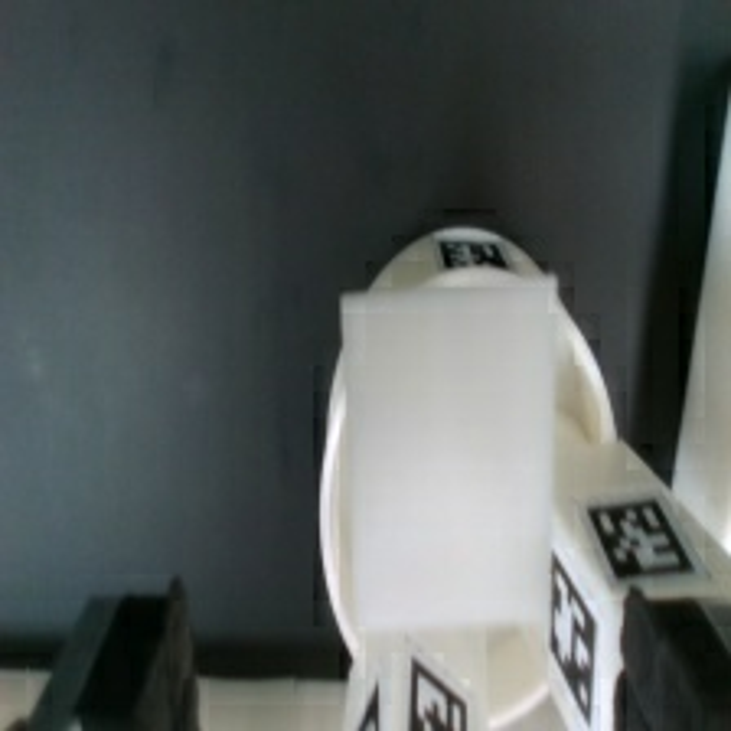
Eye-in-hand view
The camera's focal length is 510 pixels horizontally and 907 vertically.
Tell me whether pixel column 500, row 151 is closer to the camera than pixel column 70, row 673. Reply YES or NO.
NO
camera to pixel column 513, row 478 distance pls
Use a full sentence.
In camera coordinates, pixel column 513, row 478 has a depth of 8.7 centimeters.
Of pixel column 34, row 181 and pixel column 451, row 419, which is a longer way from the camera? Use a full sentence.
Of the pair pixel column 34, row 181 and pixel column 451, row 419, the one farther out is pixel column 34, row 181.
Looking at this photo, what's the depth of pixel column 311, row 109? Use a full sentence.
The distance between the lens and pixel column 311, row 109 is 17.8 centimeters.
